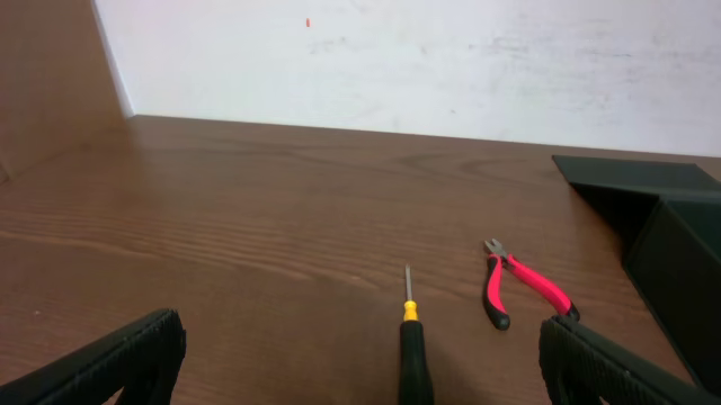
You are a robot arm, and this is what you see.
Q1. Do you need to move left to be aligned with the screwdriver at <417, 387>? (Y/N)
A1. N

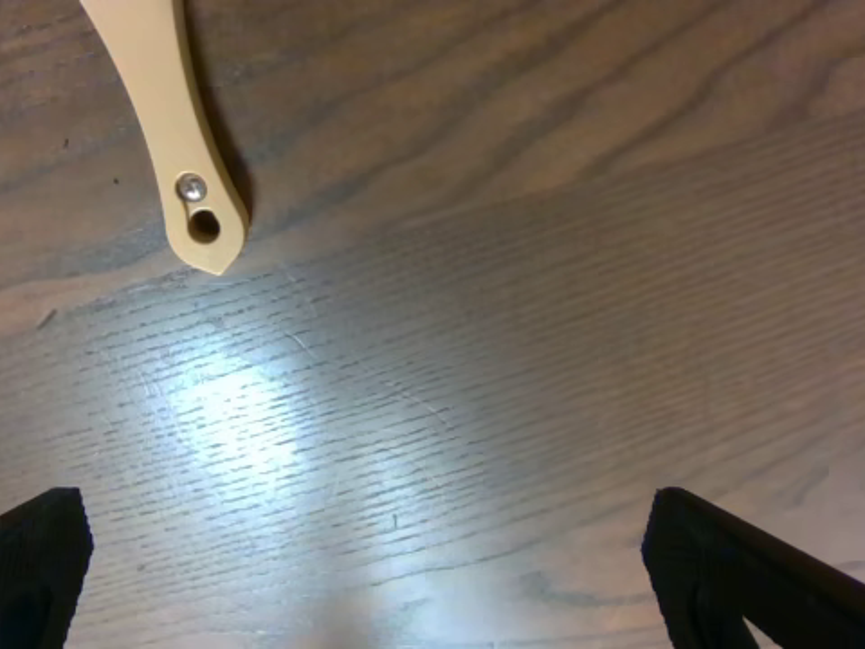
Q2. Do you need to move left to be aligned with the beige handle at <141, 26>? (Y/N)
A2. Y

